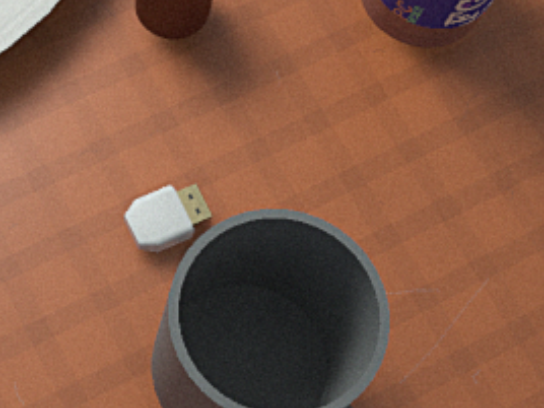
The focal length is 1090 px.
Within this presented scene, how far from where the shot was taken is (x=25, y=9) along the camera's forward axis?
408mm

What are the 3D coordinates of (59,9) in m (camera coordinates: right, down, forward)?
(-0.084, -0.077, 0.432)

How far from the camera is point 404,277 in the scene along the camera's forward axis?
416 millimetres

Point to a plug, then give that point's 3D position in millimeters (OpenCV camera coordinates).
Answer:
(165,218), at (-39, 5, 398)

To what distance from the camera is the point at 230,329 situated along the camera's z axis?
393 mm

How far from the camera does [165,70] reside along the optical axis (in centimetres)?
43.0

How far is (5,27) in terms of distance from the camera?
1.325 ft

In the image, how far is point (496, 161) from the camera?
440 millimetres

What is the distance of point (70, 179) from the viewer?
0.408 meters

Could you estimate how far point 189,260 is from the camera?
1.063 feet

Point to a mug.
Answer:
(279,350)
